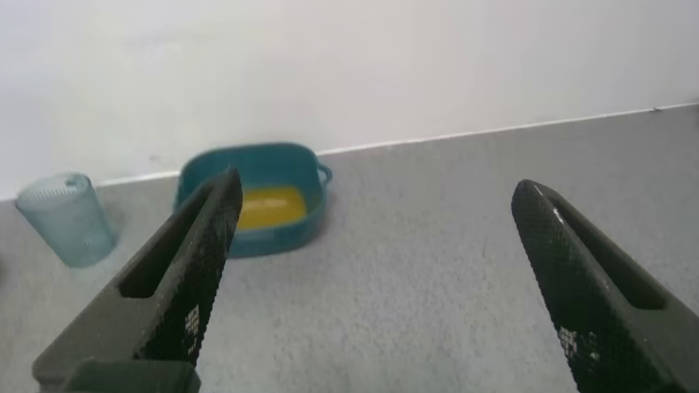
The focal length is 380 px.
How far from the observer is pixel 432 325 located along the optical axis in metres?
0.45

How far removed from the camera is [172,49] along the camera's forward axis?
58.4 centimetres

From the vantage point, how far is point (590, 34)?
0.76 metres

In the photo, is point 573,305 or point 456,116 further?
point 456,116

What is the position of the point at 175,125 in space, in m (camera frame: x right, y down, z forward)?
(-0.305, -0.124, 0.652)

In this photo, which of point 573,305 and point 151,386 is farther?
point 573,305

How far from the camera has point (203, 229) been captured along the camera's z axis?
0.09 meters

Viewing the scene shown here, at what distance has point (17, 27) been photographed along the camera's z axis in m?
0.52

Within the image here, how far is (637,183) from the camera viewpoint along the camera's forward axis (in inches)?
26.94

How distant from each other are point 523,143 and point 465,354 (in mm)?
529

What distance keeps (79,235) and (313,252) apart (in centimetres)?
31.4

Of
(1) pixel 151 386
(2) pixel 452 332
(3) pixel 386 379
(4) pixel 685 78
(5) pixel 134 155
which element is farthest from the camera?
(4) pixel 685 78

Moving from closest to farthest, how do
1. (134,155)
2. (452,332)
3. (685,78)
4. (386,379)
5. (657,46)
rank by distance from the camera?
(386,379) < (452,332) < (134,155) < (657,46) < (685,78)

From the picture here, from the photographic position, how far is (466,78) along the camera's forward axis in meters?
0.75

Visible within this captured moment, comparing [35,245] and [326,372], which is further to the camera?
[35,245]

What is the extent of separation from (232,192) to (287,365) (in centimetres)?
35.3

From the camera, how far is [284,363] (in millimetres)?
412

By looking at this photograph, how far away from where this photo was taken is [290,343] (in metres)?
0.43

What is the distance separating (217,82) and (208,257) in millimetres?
604

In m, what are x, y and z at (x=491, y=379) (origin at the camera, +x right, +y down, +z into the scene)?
(0.153, 0.198, 0.400)

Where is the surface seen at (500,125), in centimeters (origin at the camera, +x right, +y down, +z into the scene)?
(33.6, -15.8, 83.8)

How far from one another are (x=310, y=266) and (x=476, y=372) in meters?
0.25

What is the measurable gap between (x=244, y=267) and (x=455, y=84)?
0.53m
